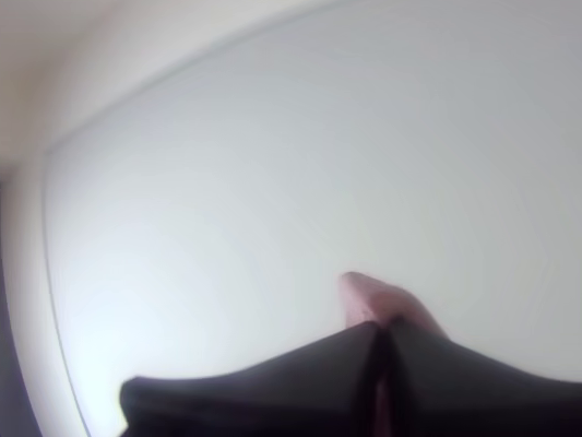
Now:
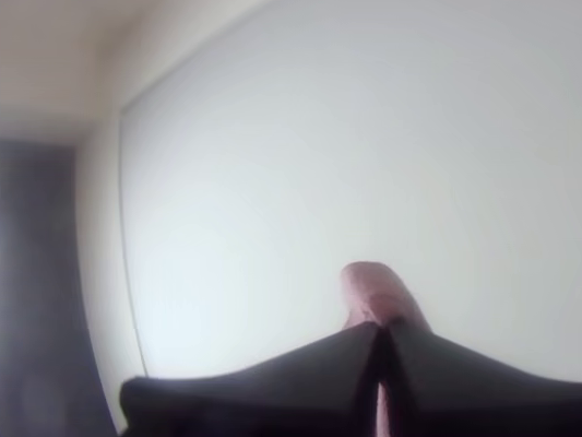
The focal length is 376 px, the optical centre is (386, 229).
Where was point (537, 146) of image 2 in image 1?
[436, 238]
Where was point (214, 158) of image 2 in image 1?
[134, 223]
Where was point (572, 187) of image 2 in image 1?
[468, 276]
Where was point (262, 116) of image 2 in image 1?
[179, 186]
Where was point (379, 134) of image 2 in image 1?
[289, 219]
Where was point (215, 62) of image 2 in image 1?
[134, 120]
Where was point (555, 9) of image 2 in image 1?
[465, 97]
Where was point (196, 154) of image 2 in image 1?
[116, 215]
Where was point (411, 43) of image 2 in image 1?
[321, 126]
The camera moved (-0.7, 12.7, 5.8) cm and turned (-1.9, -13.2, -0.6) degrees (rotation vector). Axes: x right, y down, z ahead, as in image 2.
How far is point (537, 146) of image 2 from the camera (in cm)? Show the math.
Same point in image 1: (436, 238)
Lens distortion: too large to triangulate
Estimated depth: about 54.8 cm
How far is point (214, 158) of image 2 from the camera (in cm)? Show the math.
Same point in image 1: (134, 223)
Lens distortion: too large to triangulate
Estimated depth: about 85.3 cm
